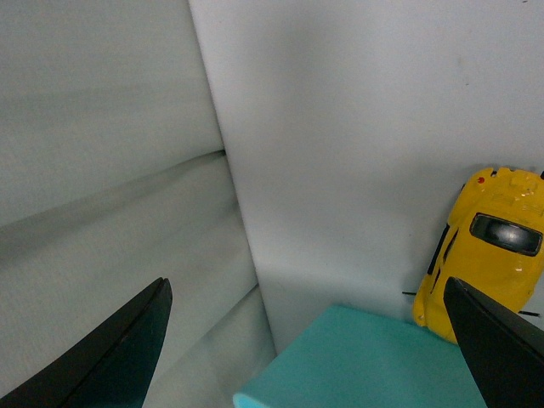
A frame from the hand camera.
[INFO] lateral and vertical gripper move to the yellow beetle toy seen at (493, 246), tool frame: 9.1 cm to the right / 2.2 cm down
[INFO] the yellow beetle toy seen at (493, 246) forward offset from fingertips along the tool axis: 4.6 cm
